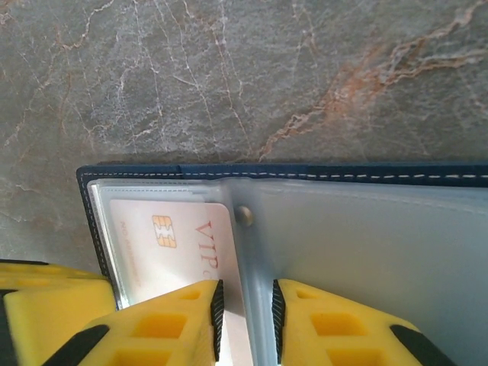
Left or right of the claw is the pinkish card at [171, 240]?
left

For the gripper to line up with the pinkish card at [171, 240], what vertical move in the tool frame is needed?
0.3 in up

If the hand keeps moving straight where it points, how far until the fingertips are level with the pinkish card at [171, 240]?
roughly 0.7 in

